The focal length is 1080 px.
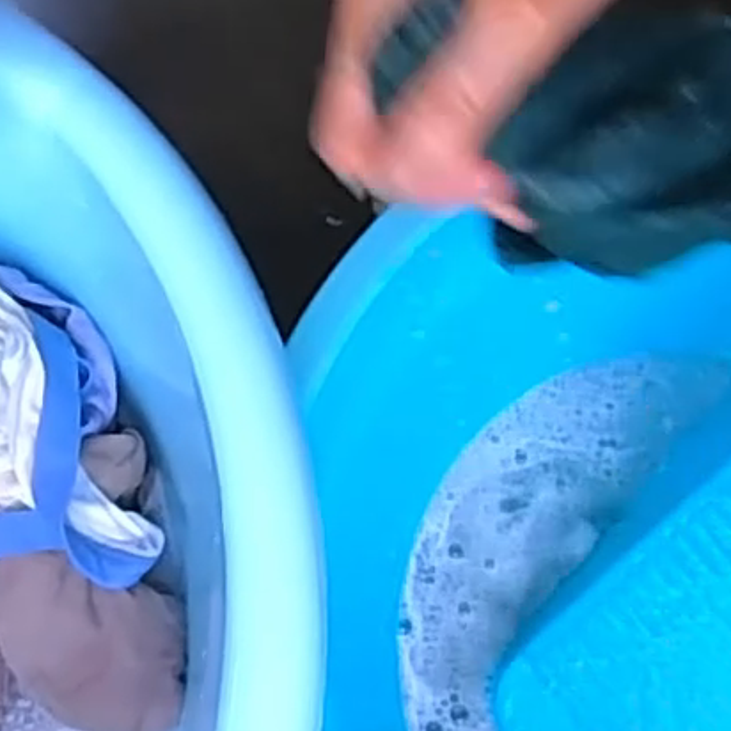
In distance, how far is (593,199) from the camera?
12.44 inches

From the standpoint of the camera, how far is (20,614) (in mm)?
484

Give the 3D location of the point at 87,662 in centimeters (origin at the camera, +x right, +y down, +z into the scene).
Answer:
(-12.7, 13.7, 48.6)

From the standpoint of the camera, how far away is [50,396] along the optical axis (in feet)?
1.567

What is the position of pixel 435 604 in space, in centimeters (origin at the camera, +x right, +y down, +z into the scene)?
(3.6, 12.3, 56.0)

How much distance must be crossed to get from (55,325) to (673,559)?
0.316 meters

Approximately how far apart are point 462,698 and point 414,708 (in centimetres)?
2.5

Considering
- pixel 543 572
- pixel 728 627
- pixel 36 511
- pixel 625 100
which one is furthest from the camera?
pixel 543 572

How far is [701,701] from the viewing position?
52.5 centimetres

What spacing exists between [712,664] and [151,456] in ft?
0.946

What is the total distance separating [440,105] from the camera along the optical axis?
0.293 metres

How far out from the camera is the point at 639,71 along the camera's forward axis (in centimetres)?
31.3

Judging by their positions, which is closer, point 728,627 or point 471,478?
point 728,627

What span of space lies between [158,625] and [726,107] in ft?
1.081

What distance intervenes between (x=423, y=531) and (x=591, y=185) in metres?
0.296

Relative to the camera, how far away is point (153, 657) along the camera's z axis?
19.16 inches

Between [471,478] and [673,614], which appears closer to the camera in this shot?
[673,614]

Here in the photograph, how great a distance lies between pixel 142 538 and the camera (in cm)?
47.1

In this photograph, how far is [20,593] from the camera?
1.589 ft

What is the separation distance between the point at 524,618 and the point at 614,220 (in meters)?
0.296

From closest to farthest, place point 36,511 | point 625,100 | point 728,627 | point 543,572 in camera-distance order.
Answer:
1. point 625,100
2. point 36,511
3. point 728,627
4. point 543,572

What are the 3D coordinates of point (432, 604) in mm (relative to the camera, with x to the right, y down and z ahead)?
(34, 123, 560)

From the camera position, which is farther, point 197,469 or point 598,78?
point 197,469
